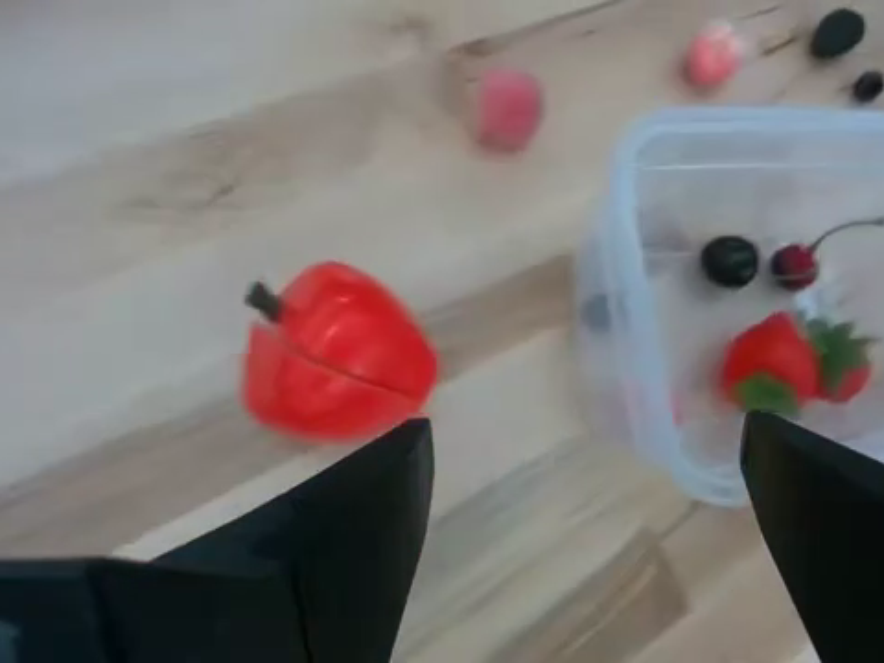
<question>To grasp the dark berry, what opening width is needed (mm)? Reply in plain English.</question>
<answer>About 24 mm across.</answer>
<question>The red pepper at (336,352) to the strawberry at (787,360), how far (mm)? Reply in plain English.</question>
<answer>The distance is about 171 mm.</answer>
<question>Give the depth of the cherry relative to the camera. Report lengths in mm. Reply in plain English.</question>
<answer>274 mm, roughly.</answer>
